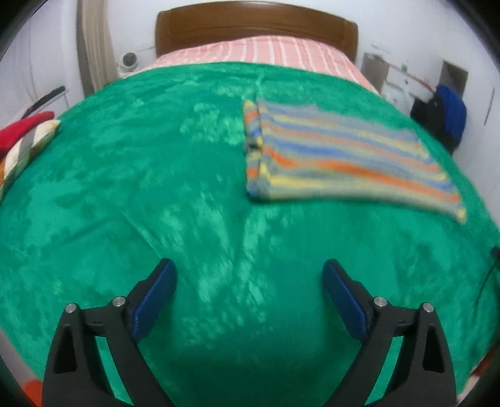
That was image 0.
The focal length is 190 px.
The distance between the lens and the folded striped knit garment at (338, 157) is 19.8 cm.
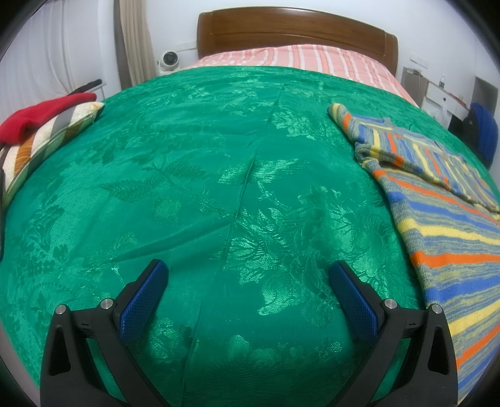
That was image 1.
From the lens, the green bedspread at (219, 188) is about 12.2 cm away.
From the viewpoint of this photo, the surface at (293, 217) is 10.6 cm away.
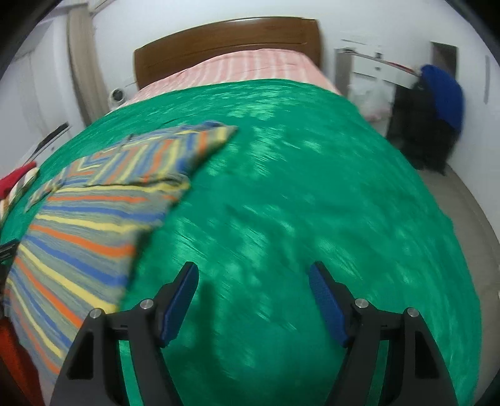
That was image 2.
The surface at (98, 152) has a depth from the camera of 37.0 cm.
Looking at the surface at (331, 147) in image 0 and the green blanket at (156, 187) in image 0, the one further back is the surface at (331, 147) in image 0.
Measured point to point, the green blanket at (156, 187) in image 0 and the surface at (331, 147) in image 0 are 20.5 cm apart.
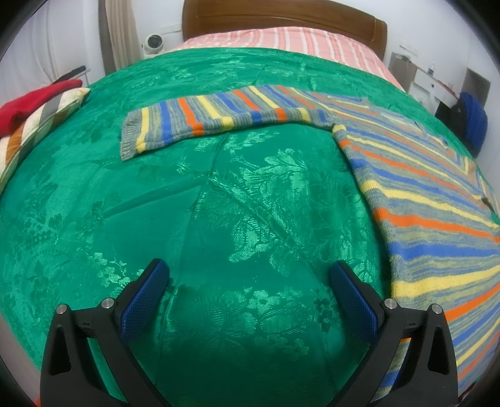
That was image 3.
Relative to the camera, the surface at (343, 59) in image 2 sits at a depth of 98.8 cm.
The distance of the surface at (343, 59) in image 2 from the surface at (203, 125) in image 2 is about 142.0 cm.
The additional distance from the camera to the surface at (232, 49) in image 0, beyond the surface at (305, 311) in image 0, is 93.5 cm.
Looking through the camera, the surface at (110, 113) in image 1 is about 29.0 cm away.
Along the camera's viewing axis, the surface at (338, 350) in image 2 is 8.7 cm out.
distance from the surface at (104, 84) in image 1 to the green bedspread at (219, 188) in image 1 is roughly 200.1 cm
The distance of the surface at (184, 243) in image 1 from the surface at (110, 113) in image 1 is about 38.2 cm.
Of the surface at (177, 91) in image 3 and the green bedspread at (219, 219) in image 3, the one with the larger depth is the surface at (177, 91) in image 3.
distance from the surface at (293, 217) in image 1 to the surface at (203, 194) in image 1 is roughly 5.6 cm
